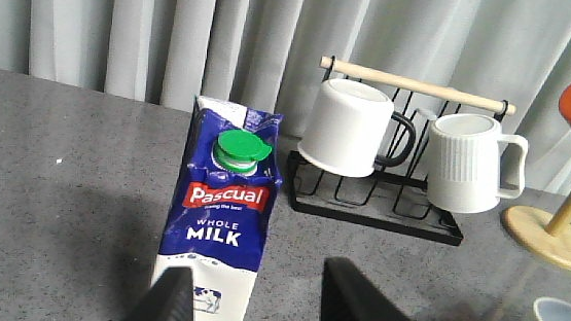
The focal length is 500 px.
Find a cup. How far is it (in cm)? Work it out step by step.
Pixel: (350, 116)
Edge pixels: (344, 175), (376, 89)
Apparent size = √((376 − 344)² + (175 − 89)²) = 92 px
Actual size ≈ 10.5 cm
Distance from the camera = focal length × actual size ÷ apparent size = 500 × 10.5 ÷ 92 = 57.1 cm
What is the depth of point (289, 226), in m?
0.590
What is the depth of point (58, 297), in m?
0.421
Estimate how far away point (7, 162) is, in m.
0.550
